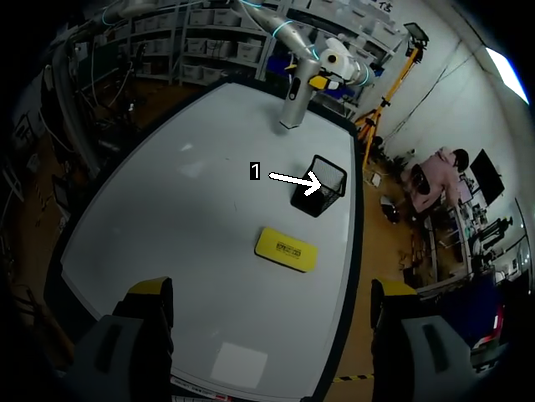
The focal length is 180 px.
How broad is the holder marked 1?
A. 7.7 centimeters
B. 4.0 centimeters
A. 7.7 centimeters
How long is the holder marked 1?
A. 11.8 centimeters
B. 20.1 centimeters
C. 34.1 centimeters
A. 11.8 centimeters
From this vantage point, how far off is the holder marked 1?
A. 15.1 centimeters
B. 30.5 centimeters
B. 30.5 centimeters
